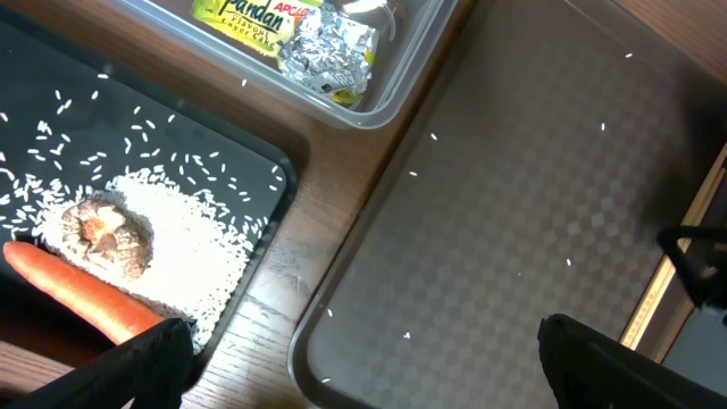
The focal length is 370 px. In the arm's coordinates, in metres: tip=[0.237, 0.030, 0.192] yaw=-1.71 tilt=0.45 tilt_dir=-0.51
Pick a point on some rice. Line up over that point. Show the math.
Rice: at (194, 232)
Where the gripper would land: (321, 237)
Error right in the picture ≈ -0.096 m
Error up in the picture ≈ 0.006 m
Picture right, in the arm's axes = (cos(yaw), sin(yaw)) = (cos(-1.71), sin(-1.71)) = (-0.139, -0.990)
Picture up, in the arm's axes = (-sin(yaw), cos(yaw)) = (0.990, -0.139)
Move = error right × picture right + error up × picture up = -0.096 × (-0.139, -0.990) + 0.006 × (0.990, -0.139) = (0.019, 0.094) m
New position = tip + move = (0.237, 0.030) + (0.019, 0.094) = (0.256, 0.124) m
Length of the move = √(0.019² + 0.094²) = 0.096 m
Lined up before moving (within 0.02 m)? 0.096 ≥ 0.02, so no
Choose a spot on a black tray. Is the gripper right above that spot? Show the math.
Black tray: at (68, 126)
Where the gripper would land: (321, 237)
Error right in the picture ≈ -0.181 m
Error up in the picture ≈ 0.082 m
Picture right, in the arm's axes = (cos(yaw), sin(yaw)) = (cos(-1.71), sin(-1.71)) = (-0.139, -0.990)
Picture up, in the arm's axes = (-sin(yaw), cos(yaw)) = (0.990, -0.139)
Move = error right × picture right + error up × picture up = -0.181 × (-0.139, -0.990) + 0.082 × (0.990, -0.139) = (0.106, 0.168) m
New position = tip + move = (0.237, 0.030) + (0.106, 0.168) = (0.343, 0.198) m
Length of the move = √(0.106² + 0.168²) = 0.199 m
Lined up (within 0.02 m)? 0.199 ≥ 0.02, so no
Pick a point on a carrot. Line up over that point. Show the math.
Carrot: at (80, 294)
Where the gripper would land: (321, 237)
Error right in the picture ≈ -0.167 m
Error up in the picture ≈ -0.035 m
Picture right, in the arm's axes = (cos(yaw), sin(yaw)) = (cos(-1.71), sin(-1.71)) = (-0.139, -0.990)
Picture up, in the arm's axes = (-sin(yaw), cos(yaw)) = (0.990, -0.139)
Move = error right × picture right + error up × picture up = -0.167 × (-0.139, -0.990) + (-0.035) × (0.990, -0.139) = (-0.011, 0.170) m
New position = tip + move = (0.237, 0.030) + (-0.011, 0.170) = (0.226, 0.200) m
Length of the move = √((-0.011)² + 0.170²) = 0.170 m
Lined up before moving (within 0.02 m)? 0.170 ≥ 0.02, so no
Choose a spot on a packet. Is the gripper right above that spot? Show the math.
Packet: at (256, 17)
Where the gripper would land: (321, 237)
Error right in the picture ≈ -0.049 m
Error up in the picture ≈ 0.162 m
Picture right, in the arm's axes = (cos(yaw), sin(yaw)) = (cos(-1.71), sin(-1.71)) = (-0.139, -0.990)
Picture up, in the arm's axes = (-sin(yaw), cos(yaw)) = (0.990, -0.139)
Move = error right × picture right + error up × picture up = -0.049 × (-0.139, -0.990) + 0.162 × (0.990, -0.139) = (0.167, 0.026) m
New position = tip + move = (0.237, 0.030) + (0.167, 0.026) = (0.404, 0.056) m
Length of the move = √(0.167² + 0.026²) = 0.169 m
Lined up (within 0.02 m)? 0.169 ≥ 0.02, so no
